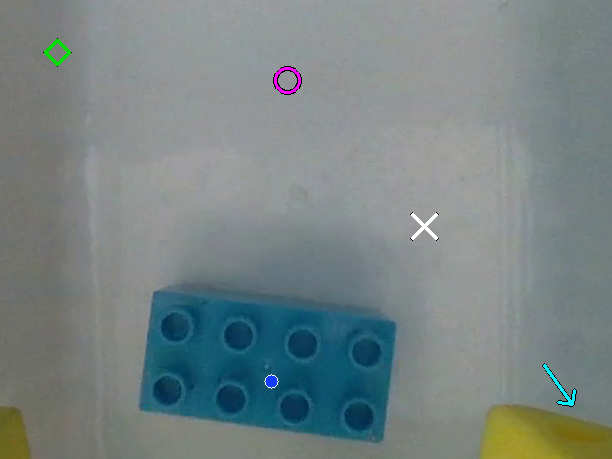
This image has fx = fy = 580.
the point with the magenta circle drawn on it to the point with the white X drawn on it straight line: 2.3 inches
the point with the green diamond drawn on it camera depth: 6.4 inches
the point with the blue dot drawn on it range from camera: 6.0 inches
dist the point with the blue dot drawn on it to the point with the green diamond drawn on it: 4.4 inches
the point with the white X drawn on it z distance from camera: 6.8 inches
